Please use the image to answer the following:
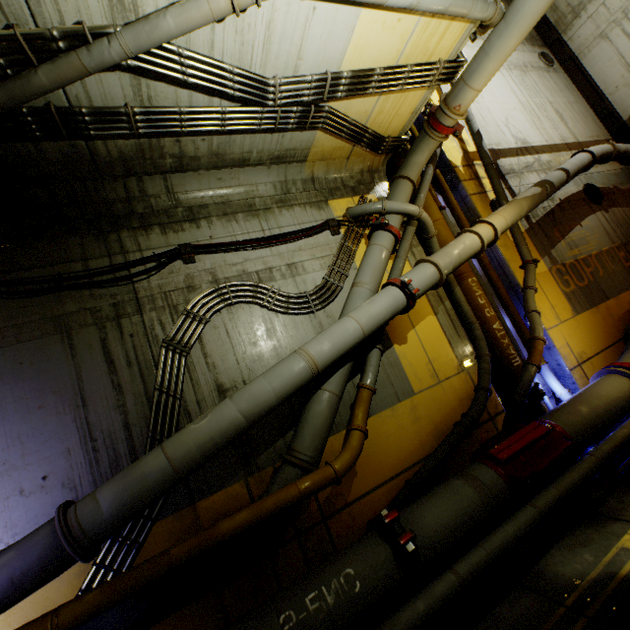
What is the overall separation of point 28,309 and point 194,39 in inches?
169

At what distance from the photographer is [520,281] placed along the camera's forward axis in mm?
8078

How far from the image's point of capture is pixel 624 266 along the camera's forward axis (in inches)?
386

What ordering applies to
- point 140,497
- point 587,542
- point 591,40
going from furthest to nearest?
point 591,40
point 587,542
point 140,497

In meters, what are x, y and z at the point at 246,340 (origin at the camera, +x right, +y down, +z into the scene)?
(-1.17, 0.43, 5.41)

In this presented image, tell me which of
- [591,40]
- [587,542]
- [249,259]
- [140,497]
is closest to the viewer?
[140,497]

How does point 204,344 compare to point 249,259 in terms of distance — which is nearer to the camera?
point 204,344

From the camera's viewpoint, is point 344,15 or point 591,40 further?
point 591,40

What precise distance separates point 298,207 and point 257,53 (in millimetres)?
2777

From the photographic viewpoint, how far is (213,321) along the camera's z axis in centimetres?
534

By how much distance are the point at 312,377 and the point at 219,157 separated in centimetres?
424

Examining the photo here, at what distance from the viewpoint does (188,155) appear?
533 centimetres

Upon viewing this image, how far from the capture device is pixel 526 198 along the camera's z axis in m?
7.26

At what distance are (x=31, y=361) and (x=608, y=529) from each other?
25.2ft

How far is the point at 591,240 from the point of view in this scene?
970cm

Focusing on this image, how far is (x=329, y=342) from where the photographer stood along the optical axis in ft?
14.9

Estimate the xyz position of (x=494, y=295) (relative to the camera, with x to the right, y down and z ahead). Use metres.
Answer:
(4.71, -0.50, 8.26)

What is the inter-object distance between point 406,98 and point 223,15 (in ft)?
12.6

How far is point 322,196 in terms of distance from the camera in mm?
6992

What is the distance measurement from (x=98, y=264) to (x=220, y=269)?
1871 millimetres

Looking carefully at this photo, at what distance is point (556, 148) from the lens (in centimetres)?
1098

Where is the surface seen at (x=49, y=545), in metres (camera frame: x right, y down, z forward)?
(-2.49, 2.17, 2.96)

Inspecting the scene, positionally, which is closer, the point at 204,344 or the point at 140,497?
the point at 140,497
